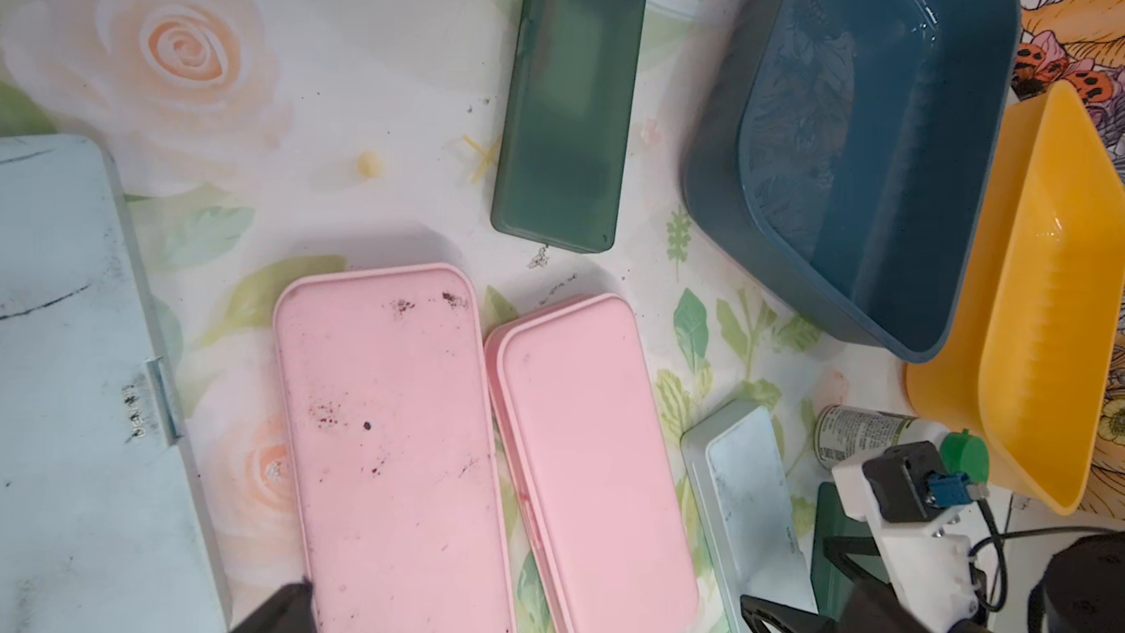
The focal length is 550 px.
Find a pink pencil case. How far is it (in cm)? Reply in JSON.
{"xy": [566, 358], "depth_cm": 28.3}
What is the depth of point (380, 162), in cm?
26.7
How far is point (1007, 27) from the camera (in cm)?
47.3
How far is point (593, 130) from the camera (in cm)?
30.9
